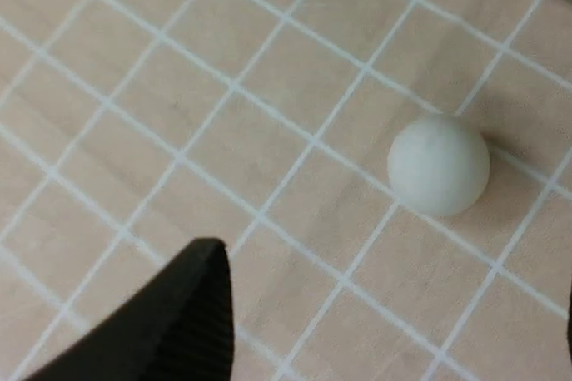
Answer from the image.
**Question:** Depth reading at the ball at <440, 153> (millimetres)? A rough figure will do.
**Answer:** 281 mm

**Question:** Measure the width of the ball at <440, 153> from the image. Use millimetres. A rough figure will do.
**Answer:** 38 mm

